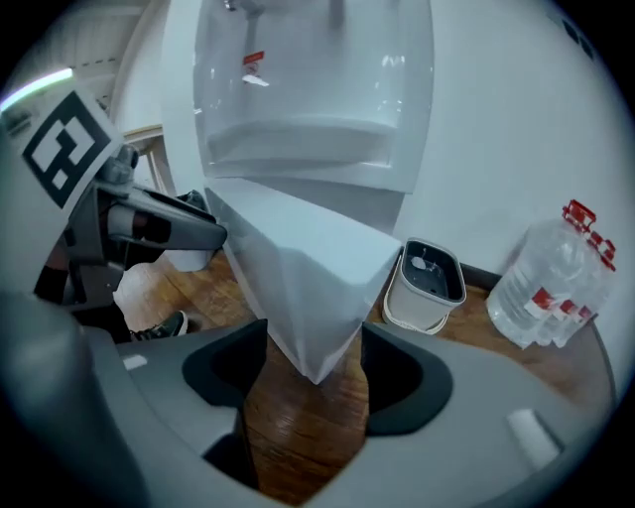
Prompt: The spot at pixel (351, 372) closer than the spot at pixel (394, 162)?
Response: no

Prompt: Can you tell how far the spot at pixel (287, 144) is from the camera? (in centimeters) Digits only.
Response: 11.3

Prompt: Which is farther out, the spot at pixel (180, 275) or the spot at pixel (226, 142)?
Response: spot at pixel (180, 275)

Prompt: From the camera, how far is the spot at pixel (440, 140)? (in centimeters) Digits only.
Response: 29.1

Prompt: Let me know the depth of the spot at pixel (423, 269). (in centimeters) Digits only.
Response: 37.8

